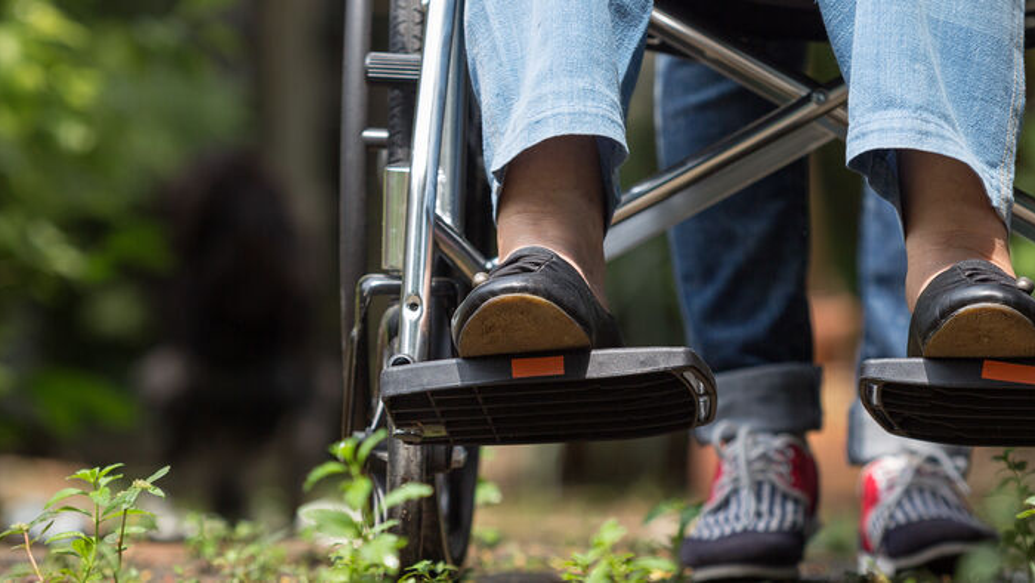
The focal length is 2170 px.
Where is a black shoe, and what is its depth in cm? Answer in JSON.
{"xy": [533, 308], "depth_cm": 121.0}
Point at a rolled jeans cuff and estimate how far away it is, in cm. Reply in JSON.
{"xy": [765, 400], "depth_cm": 163.5}
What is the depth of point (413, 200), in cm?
132.1
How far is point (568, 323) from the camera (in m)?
1.22
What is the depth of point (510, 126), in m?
1.28
